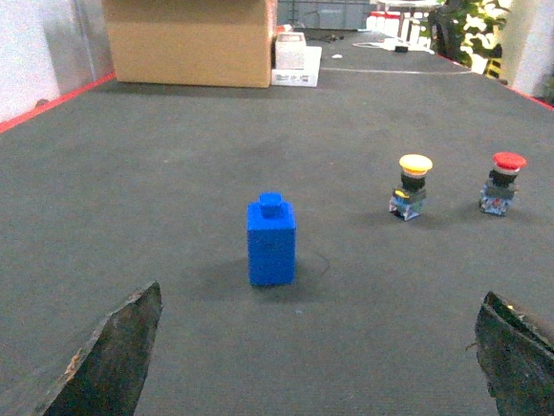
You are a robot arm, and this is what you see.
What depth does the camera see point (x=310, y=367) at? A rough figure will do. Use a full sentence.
The image puts point (x=310, y=367) at a depth of 32 cm.
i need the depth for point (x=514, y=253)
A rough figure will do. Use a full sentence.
The camera's distance to point (x=514, y=253) comes out to 45 cm.
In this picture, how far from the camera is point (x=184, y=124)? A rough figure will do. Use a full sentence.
Along the camera's viewing axis, point (x=184, y=124) is 86 cm out.
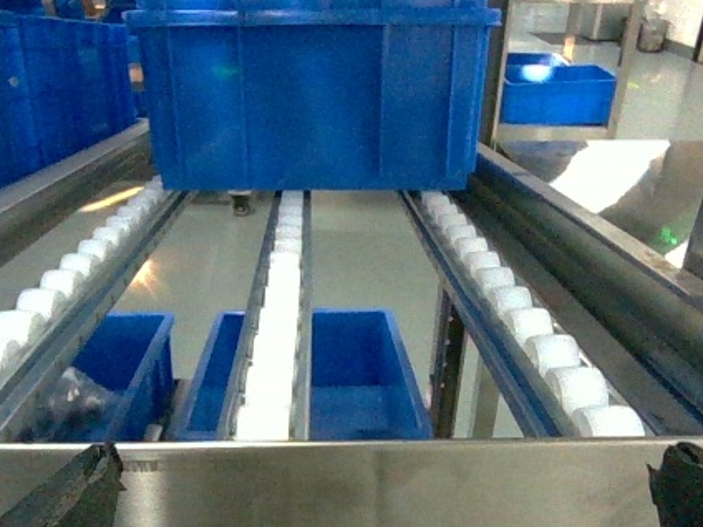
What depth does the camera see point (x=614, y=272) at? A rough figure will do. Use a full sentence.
The image puts point (x=614, y=272) at a depth of 44 cm.
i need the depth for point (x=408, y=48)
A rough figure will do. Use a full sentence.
The camera's distance to point (x=408, y=48) comes out to 64 cm.
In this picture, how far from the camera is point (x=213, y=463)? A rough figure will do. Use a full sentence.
Along the camera's viewing axis, point (x=213, y=463) is 21 cm out.
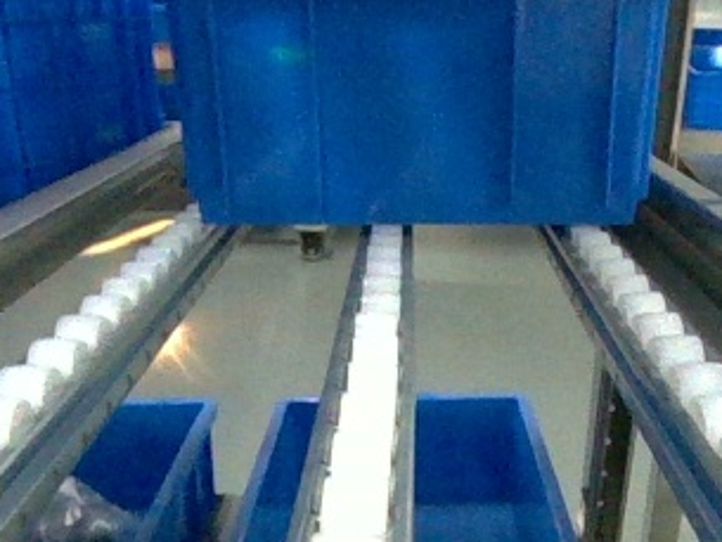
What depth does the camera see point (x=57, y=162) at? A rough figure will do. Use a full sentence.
The image puts point (x=57, y=162) at a depth of 83 cm.
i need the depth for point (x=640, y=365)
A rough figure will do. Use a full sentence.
The camera's distance to point (x=640, y=365) comes out to 46 cm.
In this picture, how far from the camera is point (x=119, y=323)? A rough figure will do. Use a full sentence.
Along the camera's viewing axis, point (x=119, y=323) is 52 cm out.
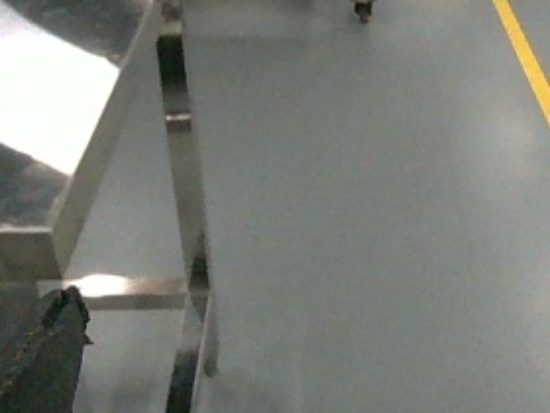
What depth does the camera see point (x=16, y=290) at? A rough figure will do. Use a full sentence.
The image puts point (x=16, y=290) at a depth of 49 cm.
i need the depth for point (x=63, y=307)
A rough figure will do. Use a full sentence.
The camera's distance to point (x=63, y=307) comes out to 10 cm.
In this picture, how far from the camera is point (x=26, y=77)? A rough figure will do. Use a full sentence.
Along the camera's viewing axis, point (x=26, y=77) is 63 cm out.
